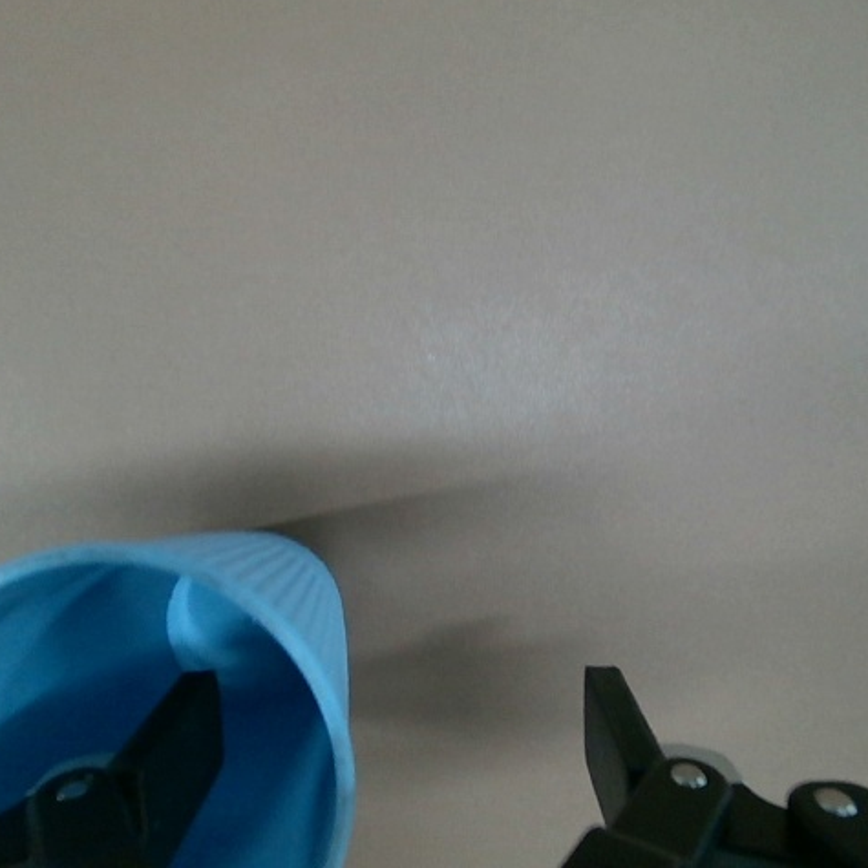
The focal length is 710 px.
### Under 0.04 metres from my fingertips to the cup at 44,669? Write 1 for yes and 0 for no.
0

